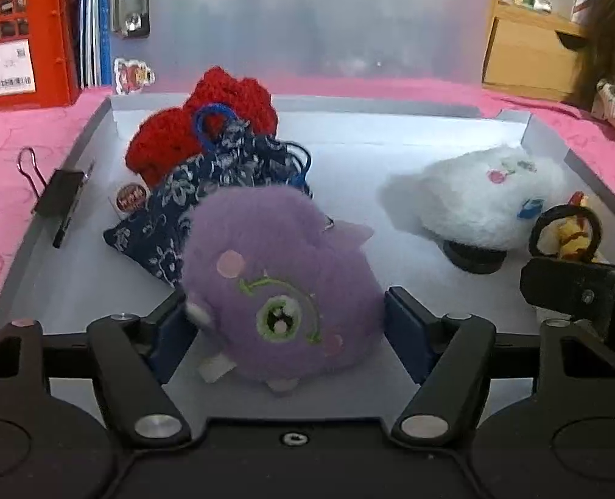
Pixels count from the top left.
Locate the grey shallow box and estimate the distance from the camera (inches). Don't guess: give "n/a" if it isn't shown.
(52, 240), 6.9 inches

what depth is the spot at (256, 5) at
~12.2 inches

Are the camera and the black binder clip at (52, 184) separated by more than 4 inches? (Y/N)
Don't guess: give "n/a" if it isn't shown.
Y

